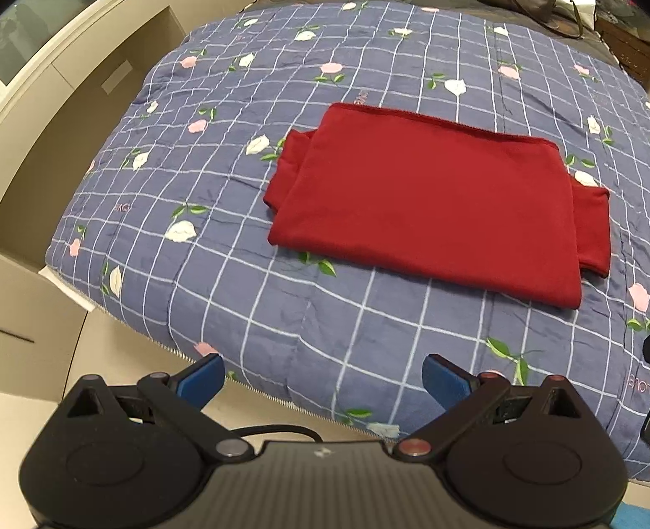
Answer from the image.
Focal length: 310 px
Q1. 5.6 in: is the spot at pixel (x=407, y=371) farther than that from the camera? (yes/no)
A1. yes

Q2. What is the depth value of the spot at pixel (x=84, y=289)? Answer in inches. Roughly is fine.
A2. 20 in

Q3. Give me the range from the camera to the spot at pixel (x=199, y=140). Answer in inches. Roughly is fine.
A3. 22 in

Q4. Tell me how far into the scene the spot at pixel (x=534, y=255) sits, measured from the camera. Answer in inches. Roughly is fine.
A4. 12 in

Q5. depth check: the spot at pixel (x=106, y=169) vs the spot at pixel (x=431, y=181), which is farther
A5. the spot at pixel (x=106, y=169)

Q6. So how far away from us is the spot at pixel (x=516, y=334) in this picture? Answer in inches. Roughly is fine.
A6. 12 in

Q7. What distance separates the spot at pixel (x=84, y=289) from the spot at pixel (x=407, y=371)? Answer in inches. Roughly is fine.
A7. 25 in

